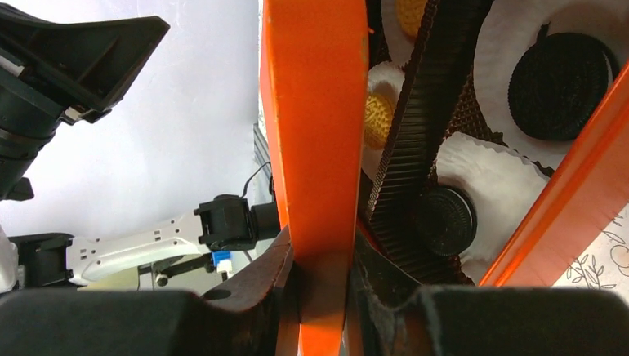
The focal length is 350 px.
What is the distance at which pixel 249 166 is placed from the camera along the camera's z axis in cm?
90.7

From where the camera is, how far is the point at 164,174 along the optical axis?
2.744ft

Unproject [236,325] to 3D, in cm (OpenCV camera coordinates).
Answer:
(-1.0, 1.9, 4.7)

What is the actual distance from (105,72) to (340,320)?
0.882 ft

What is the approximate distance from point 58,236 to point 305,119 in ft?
1.98

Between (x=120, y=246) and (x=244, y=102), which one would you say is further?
(x=244, y=102)

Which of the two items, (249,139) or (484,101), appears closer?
(484,101)

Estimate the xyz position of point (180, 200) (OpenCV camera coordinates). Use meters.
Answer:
(-0.334, 0.056, 0.888)

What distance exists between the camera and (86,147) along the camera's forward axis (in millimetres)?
742

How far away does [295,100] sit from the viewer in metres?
0.07

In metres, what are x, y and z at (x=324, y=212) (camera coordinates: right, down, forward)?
(0.003, 0.009, 0.089)

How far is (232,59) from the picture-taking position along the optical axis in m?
0.75

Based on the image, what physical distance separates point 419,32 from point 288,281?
163 millimetres

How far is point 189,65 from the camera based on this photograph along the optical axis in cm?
72.9

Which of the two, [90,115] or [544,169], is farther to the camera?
[90,115]

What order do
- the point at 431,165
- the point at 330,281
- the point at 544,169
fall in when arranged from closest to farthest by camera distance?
the point at 330,281 → the point at 544,169 → the point at 431,165

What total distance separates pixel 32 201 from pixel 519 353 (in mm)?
956

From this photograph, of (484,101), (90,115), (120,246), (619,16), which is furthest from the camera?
(120,246)

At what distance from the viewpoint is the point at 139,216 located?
87.1 centimetres

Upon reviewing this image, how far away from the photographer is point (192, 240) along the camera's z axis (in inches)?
21.38

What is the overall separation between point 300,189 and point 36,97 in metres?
0.27

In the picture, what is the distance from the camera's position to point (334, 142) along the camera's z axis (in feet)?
0.25

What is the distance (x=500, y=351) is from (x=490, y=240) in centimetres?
20.1
